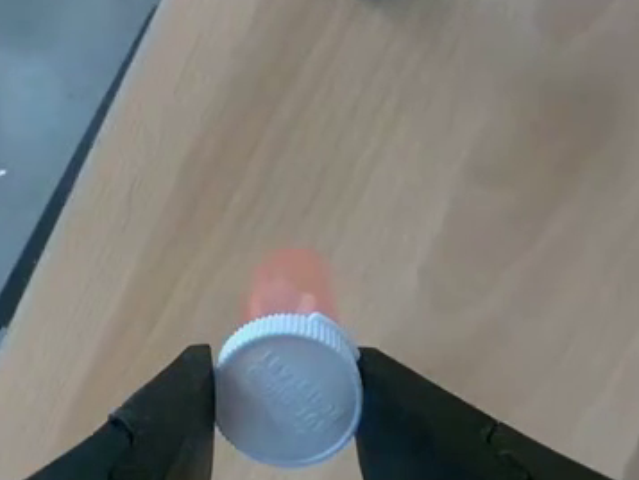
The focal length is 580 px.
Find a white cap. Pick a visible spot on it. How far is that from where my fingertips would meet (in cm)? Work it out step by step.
Where the fingertips would meet: at (293, 376), depth ≈ 11.0 cm
White cap: at (290, 389), depth ≈ 9.4 cm
Ahead = object depth - fingertip depth = 9.4 - 11.0 = -1.6 cm
Right of the fingertips ≈ -0.2 cm
Down from the fingertips ≈ -0.1 cm
Total distance = sqrt(ahead^2 + right^2 + down^2) = sqrt((-1.6)^2 + (-0.2)^2 + (-0.1)^2) = 1.6 cm
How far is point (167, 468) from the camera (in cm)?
6.3
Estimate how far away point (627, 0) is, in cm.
17.9
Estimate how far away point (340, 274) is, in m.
0.184
